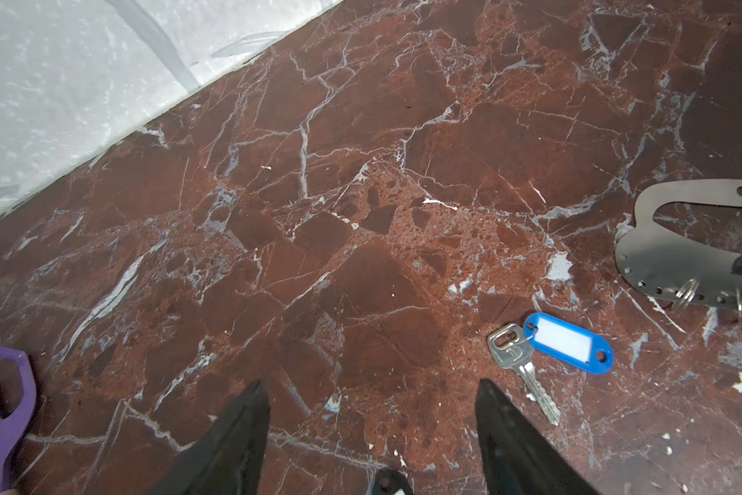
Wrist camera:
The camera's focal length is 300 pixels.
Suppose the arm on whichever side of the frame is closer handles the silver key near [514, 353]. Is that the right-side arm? yes
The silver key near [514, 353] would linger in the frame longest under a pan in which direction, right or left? right
